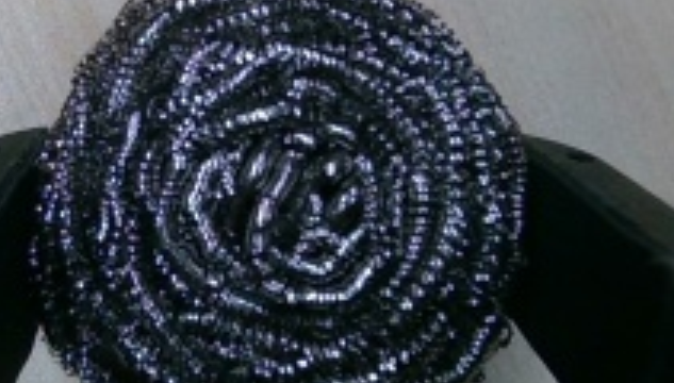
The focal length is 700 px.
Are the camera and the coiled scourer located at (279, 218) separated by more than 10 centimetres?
No.

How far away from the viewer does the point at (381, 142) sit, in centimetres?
Maybe 7.7 centimetres.

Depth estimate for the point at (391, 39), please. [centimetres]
The depth is 7.5 centimetres.

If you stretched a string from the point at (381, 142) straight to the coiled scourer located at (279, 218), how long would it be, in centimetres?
I'd say 1.4 centimetres.

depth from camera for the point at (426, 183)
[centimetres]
Estimated at 7.8 centimetres.

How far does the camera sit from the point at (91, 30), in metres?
Looks like 0.107 metres.

